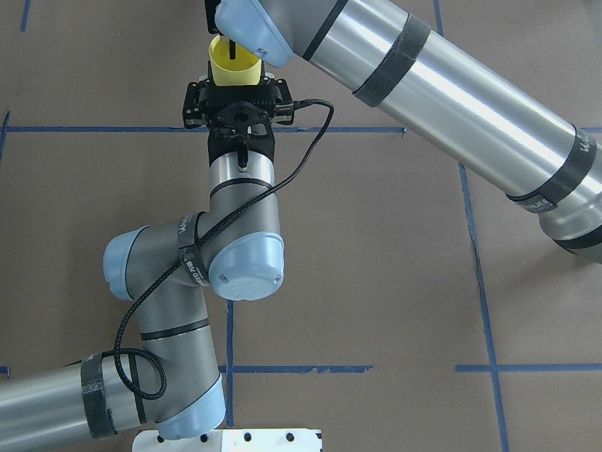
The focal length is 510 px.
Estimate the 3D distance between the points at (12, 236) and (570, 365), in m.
0.891
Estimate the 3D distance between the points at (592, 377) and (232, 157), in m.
0.654
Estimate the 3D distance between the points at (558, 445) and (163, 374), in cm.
60.2
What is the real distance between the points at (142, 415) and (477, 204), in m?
0.636
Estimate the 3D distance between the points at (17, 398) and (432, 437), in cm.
56.9
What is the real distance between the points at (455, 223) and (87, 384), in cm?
62.5
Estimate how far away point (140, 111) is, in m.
0.909
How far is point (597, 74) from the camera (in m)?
0.941
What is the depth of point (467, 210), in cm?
85.1
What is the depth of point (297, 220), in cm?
84.0
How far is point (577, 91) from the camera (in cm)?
93.4
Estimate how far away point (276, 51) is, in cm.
41.3
